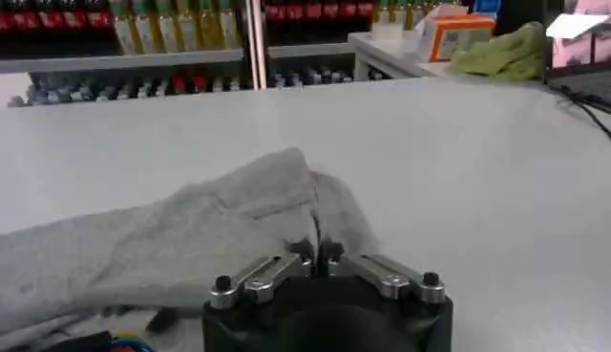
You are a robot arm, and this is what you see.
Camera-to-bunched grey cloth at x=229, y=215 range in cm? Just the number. 25.4
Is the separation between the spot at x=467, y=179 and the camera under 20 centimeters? No.
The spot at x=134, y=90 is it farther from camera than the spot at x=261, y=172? Yes.
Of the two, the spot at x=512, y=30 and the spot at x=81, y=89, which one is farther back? spot at x=81, y=89
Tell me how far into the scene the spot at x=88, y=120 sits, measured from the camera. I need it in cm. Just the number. 45.1
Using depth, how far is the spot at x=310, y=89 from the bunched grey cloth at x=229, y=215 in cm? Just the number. 37.1
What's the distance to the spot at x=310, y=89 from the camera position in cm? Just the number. 56.4
